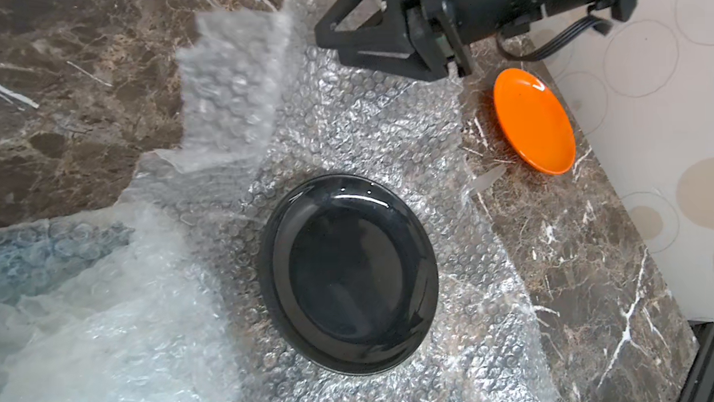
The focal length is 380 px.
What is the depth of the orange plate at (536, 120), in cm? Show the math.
Real size: about 15.1 cm
Opposite edges: (505, 69), (561, 174)
Size in pixels = sqrt((561 - 505)^2 + (174 - 69)^2) = 119 px
Depth = focal length * real size / size in pixels = 380 * 15.1 / 119 = 48.2 cm
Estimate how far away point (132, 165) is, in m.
0.258
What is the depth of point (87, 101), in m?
0.256
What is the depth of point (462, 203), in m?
0.413
